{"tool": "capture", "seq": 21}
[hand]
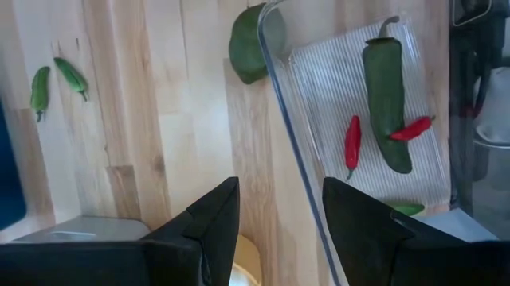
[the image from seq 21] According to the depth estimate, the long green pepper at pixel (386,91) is 236 millimeters from the camera.
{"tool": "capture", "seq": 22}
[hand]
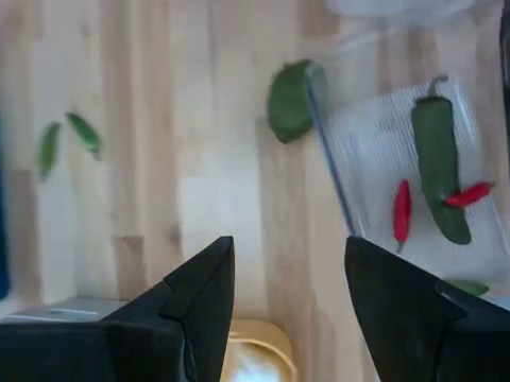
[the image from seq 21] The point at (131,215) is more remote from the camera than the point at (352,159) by 62 millimeters.
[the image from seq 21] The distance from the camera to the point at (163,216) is 330 millimeters.
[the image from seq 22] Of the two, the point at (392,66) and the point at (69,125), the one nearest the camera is the point at (392,66).
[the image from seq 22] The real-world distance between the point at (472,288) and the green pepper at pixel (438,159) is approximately 123 millimeters.
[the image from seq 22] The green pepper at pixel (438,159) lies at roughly 288 millimeters from the camera.
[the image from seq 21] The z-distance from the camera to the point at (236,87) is 294 millimeters.
